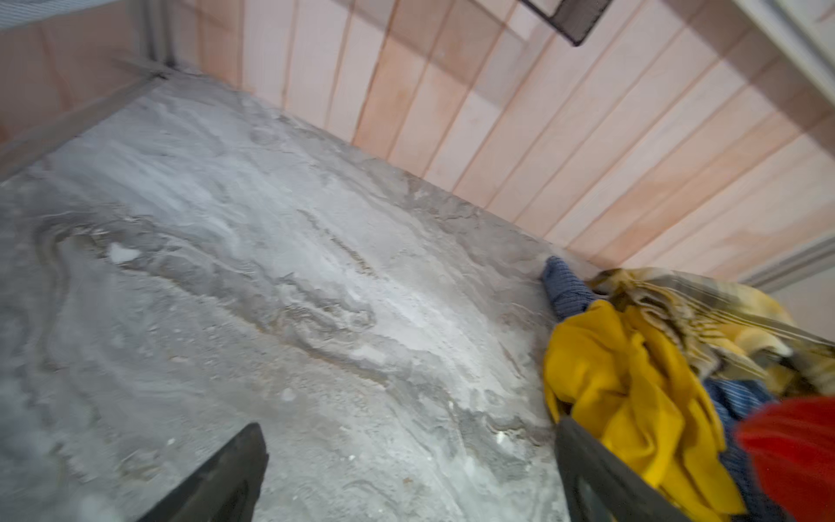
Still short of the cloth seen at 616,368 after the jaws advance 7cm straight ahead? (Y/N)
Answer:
Y
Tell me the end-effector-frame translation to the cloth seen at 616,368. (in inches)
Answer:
Right: 8.5in, down: 5.4in, forward: 6.4in
